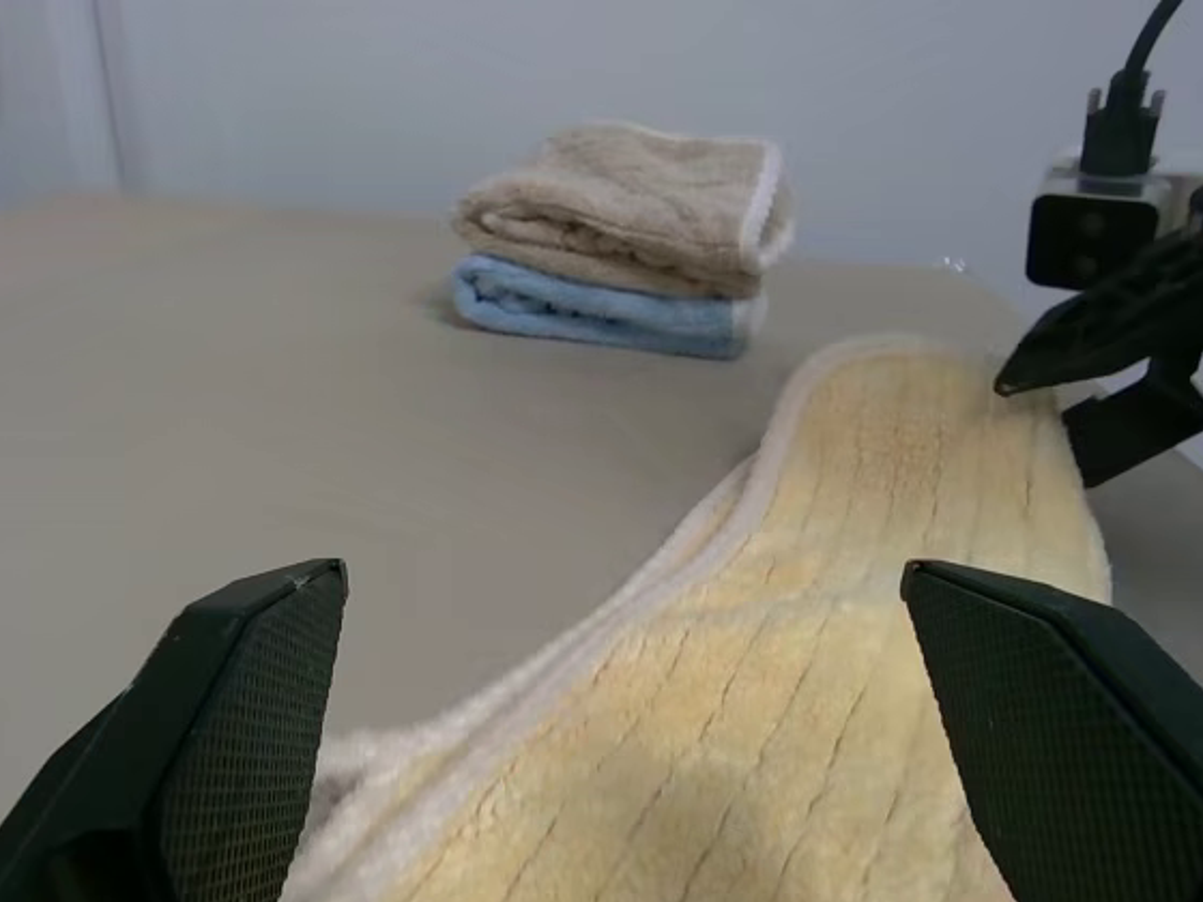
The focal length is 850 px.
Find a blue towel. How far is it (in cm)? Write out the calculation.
Pixel: (501, 295)
Edges: (454, 288), (752, 330)
Span in pixels = sqrt((752 - 454)^2 + (330 - 288)^2) = 301 px
Real span ≈ 14.5 cm
Distance from the camera = focal length * real span / span in pixels = 850 * 14.5 / 301 = 40.9 cm
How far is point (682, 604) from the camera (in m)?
0.206
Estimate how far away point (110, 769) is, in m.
0.062
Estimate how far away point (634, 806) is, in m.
0.144
